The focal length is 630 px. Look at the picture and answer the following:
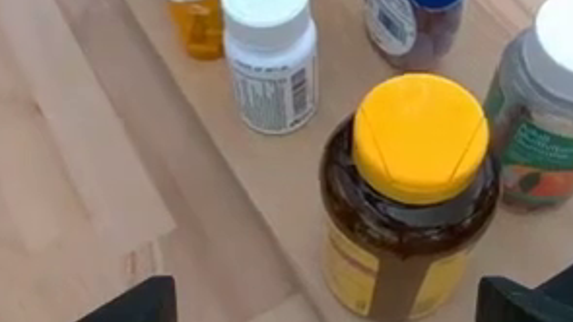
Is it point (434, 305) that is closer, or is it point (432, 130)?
point (432, 130)

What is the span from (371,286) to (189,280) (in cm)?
14.9

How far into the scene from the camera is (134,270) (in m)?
0.393

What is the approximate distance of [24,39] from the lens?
0.494m

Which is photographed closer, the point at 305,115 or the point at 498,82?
the point at 498,82

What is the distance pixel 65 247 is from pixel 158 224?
62mm

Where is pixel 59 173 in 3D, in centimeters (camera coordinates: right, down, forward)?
(-15.6, 0.9, 43.2)

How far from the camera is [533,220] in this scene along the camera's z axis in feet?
1.146

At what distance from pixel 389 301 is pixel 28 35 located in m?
0.363

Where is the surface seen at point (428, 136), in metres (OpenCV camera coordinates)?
(0.049, -0.008, 0.222)

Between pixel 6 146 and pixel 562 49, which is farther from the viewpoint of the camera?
pixel 6 146

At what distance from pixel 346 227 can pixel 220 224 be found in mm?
173

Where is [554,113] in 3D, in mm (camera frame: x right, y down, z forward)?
(115, -20, 275)

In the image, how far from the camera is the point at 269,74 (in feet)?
1.097

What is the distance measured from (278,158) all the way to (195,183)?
0.073 m

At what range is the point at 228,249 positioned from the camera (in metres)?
0.397

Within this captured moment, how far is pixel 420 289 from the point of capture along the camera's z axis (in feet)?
0.893

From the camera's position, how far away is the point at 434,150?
219mm

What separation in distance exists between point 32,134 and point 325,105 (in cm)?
21.3

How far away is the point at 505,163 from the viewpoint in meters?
0.319

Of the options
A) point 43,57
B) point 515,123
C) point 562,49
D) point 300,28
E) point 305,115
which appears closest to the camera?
point 562,49

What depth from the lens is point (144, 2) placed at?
1.454 ft

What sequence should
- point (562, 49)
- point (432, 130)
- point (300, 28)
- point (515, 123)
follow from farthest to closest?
point (300, 28) → point (515, 123) → point (562, 49) → point (432, 130)
